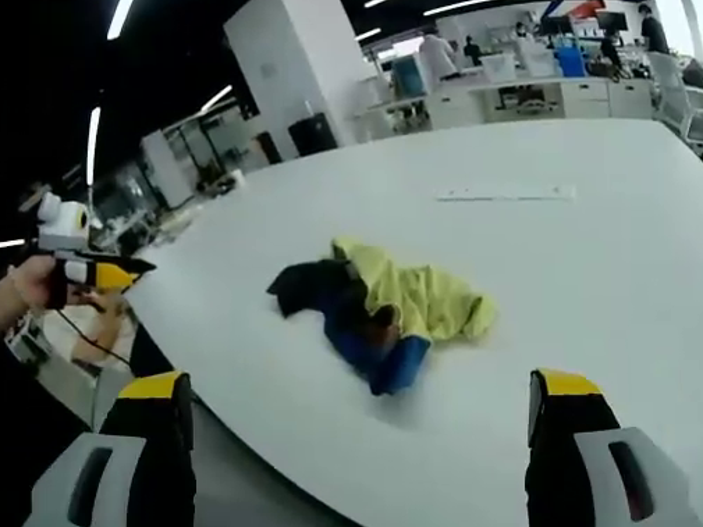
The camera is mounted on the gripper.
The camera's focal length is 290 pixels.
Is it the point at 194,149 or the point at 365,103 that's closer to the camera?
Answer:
the point at 365,103
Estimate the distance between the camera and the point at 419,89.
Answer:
roughly 83.1in
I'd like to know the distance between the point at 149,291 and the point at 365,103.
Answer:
roughly 99.7in
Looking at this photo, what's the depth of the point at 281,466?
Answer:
roughly 10.3in
